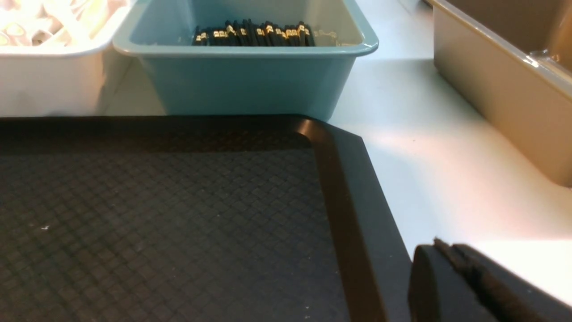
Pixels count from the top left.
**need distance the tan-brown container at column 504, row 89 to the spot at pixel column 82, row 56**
~375mm

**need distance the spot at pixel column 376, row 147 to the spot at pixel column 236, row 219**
~164mm

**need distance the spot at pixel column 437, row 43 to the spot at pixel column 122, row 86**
~369mm

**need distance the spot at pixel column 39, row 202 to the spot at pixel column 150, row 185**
~76mm

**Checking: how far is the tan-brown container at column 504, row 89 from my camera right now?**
~379mm

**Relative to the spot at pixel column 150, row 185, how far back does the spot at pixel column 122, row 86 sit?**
~134mm

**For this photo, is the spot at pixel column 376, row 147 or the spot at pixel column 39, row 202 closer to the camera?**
the spot at pixel column 39, row 202

